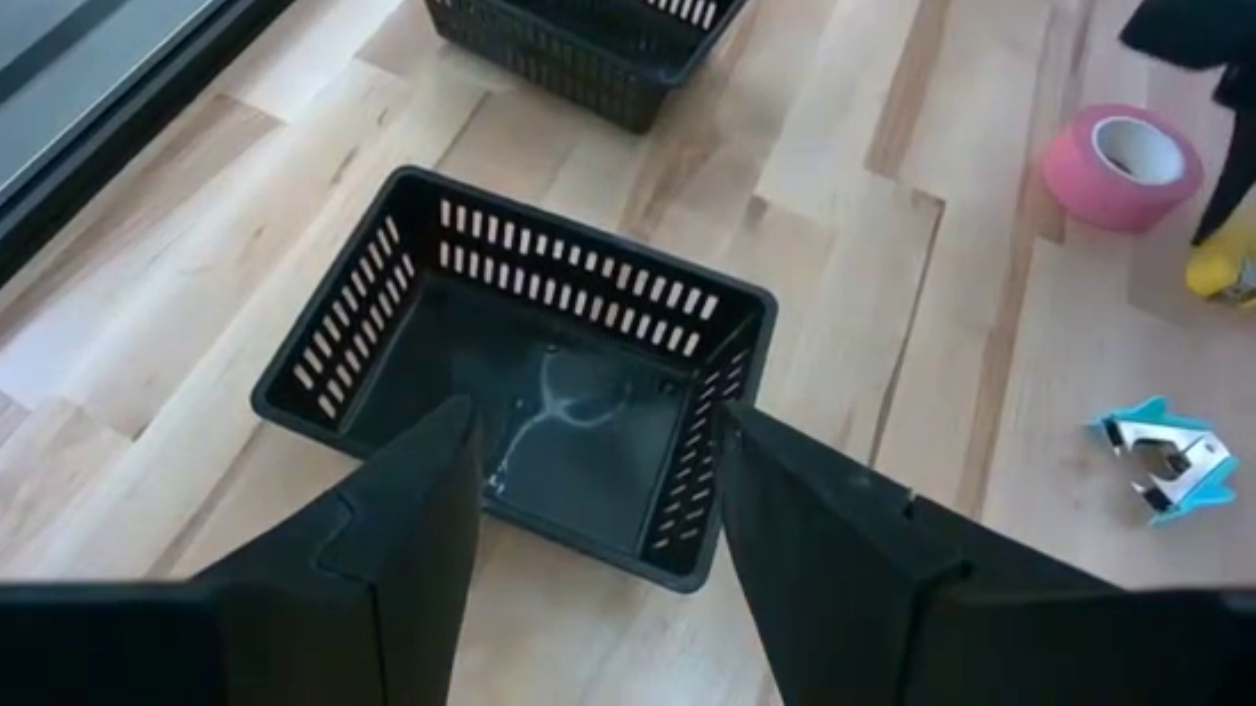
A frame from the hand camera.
[request] Any idea how wide the pink roll is, in cm?
[reply] 5.9
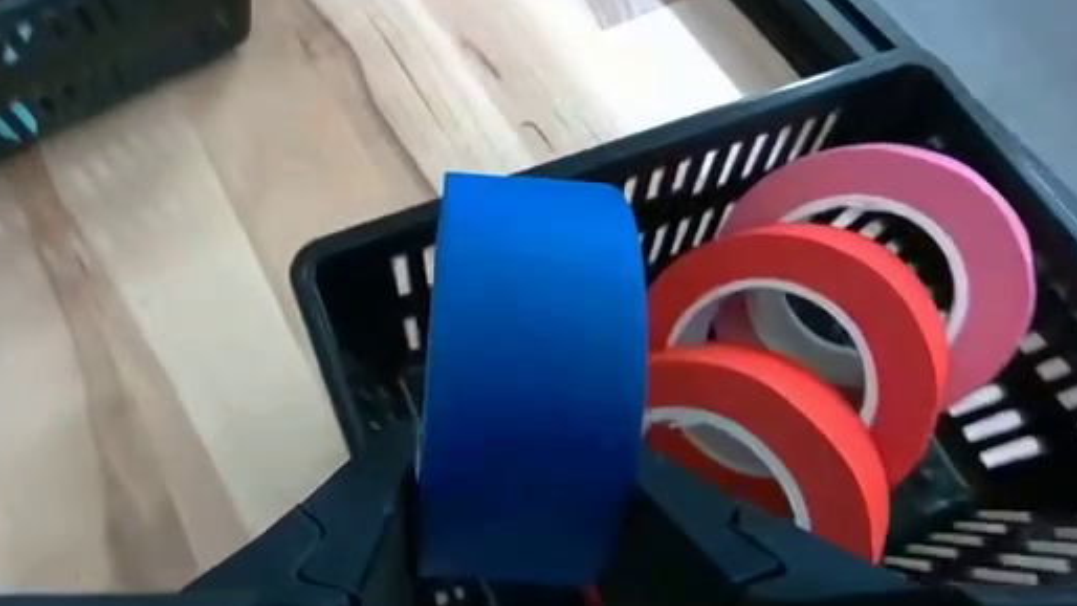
[request] Any idea how wide the blue tape near x=537, y=344 is, in cm?
[reply] 2.5
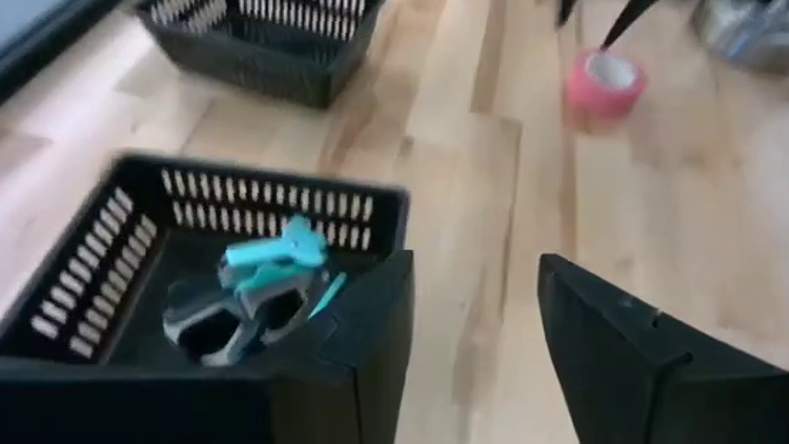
[request] Any idea how wide the red roll is, in cm?
[reply] 5.7
